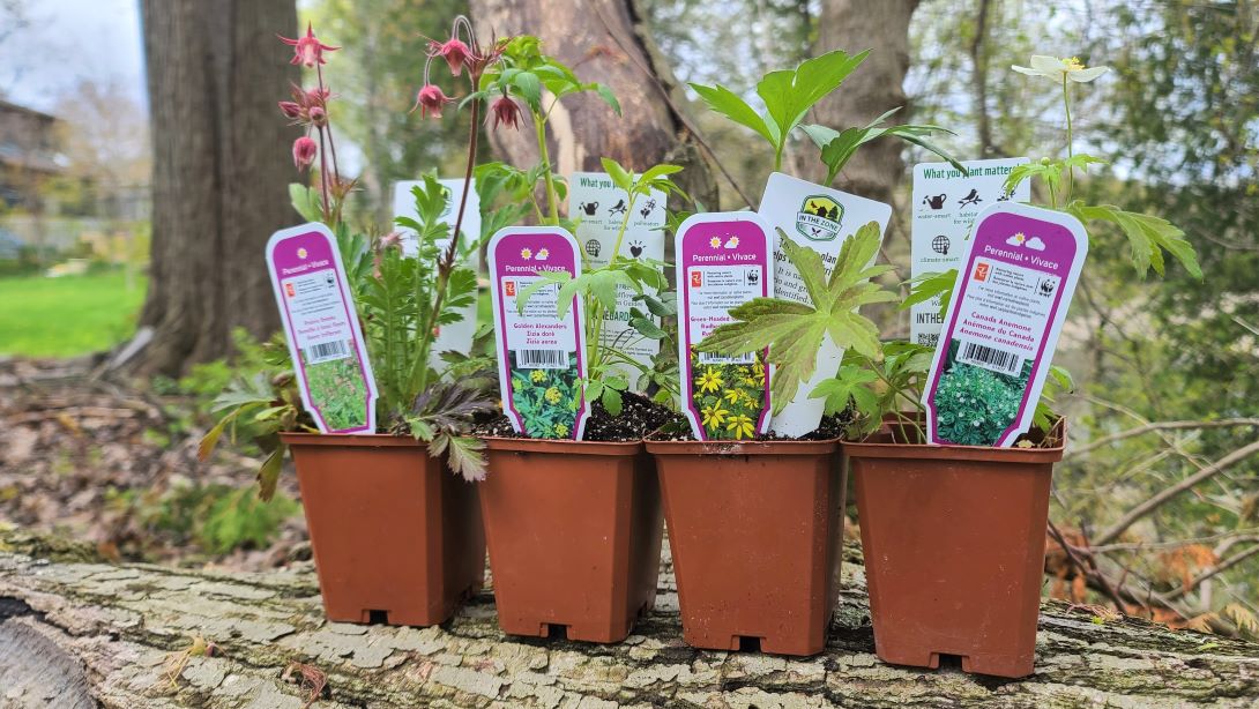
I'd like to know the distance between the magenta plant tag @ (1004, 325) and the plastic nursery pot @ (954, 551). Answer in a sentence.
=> The segment joining the magenta plant tag @ (1004, 325) and the plastic nursery pot @ (954, 551) has a length of 3.7 inches.
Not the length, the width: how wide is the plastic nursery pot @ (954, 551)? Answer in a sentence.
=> The true width of the plastic nursery pot @ (954, 551) is 3.7 inches.
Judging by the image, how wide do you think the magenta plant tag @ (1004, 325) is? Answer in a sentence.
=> From the image, the width of the magenta plant tag @ (1004, 325) is estimated at 1.8 inches.
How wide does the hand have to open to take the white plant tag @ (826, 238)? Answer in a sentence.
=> A gripper closing on the white plant tag @ (826, 238) needs an opening of about 1.9 inches.
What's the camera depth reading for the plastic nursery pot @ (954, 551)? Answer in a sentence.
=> In this image, the depth of the plastic nursery pot @ (954, 551) is roughly 15.0 inches.
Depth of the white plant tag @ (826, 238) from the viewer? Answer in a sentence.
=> From where the picture was taken, the white plant tag @ (826, 238) is about 16.0 inches away.
